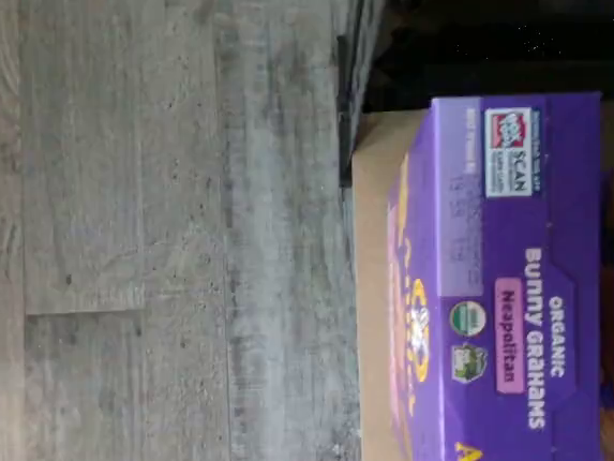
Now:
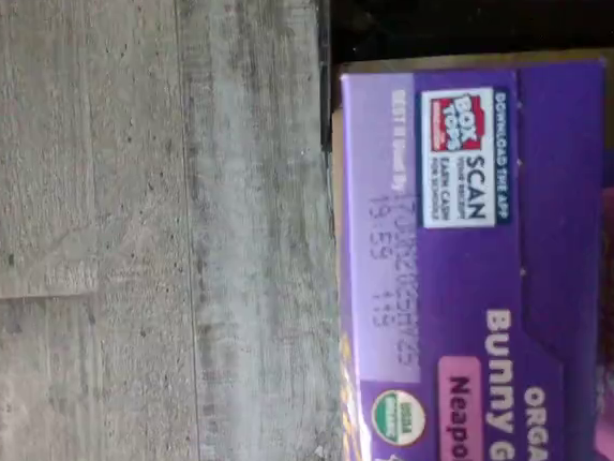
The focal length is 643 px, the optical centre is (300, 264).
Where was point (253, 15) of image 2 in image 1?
[281, 74]
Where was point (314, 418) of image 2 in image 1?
[331, 420]
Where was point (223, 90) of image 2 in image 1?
[255, 135]
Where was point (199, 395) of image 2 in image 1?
[231, 398]
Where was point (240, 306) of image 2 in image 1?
[268, 320]
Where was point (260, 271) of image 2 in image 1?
[286, 290]
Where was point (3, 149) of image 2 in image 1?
[65, 184]
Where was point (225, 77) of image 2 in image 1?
[257, 125]
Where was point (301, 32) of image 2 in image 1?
[322, 88]
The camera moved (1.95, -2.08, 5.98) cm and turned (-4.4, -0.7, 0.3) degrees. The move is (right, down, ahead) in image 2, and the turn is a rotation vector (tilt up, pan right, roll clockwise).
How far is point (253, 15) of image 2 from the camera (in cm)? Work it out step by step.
Match in image 1: (281, 74)
Lens distortion: small
Without the rotation = (281, 74) rotated by (4.4, 0.7, -0.3) degrees = (287, 19)
Shift in x = 287 - 253 = 34 px
Pixels from centre = 287 - 300 = -13 px
Depth = (focal length · move right - pixels from centre · move ahead) / shift = (643 · 1.95 - (-13) · 5.98) / 34 = (1253.85 - (-77.74)) / 34 = 1331.59 / 34 = 39.2 cm
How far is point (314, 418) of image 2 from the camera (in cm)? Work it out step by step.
Match in image 1: (331, 420)
Lens distortion: small
Without the rotation = (331, 420) rotated by (4.4, 0.7, -0.3) degrees = (339, 368)
Shift in y = 368 - 418 = -50 px
Pixels from centre = 368 - 264 = 104 px
Depth = (focal length · move down - pixels from centre · move ahead) / shift = (643 · (-2.08) - 104 · 5.98) / (-50) = (-1337.44 - 621.92) / (-50) = -1959.36 / (-50) = 39.2 cm
